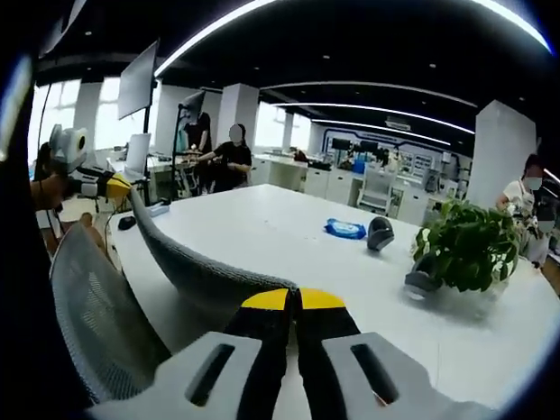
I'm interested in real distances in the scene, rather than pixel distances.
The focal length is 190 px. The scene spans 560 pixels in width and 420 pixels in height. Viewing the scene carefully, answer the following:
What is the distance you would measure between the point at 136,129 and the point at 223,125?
224.7cm

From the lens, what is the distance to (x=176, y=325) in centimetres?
28.3

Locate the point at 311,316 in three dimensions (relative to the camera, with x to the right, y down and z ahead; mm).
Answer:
(14, 48, 74)

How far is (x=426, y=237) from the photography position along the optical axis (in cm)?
52.6

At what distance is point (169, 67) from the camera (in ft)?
8.81

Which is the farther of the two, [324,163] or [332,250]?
[324,163]

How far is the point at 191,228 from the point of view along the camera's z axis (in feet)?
2.20

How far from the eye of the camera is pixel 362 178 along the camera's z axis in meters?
2.89

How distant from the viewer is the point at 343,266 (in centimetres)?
55.3

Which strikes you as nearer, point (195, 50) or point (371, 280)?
point (371, 280)

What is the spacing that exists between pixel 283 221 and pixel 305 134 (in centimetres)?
549.7

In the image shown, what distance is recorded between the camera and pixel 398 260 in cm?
58.4

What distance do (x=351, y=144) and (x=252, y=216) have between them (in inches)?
213.54

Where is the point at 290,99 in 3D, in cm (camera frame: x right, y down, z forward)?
(31.4, -347.4, 527.5)

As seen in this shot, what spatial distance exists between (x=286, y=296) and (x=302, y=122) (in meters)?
6.22

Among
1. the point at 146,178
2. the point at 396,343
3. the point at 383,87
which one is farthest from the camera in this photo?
the point at 383,87

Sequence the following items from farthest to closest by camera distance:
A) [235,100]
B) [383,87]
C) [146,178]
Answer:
[235,100] → [383,87] → [146,178]

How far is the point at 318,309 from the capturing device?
0.262 feet

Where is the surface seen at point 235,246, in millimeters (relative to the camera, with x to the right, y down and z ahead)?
(-145, 120, 605)

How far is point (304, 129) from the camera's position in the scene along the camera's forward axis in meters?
5.67

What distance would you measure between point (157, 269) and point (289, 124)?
5.82 m

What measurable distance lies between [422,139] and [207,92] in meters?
6.59

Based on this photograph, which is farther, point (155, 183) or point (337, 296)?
point (155, 183)
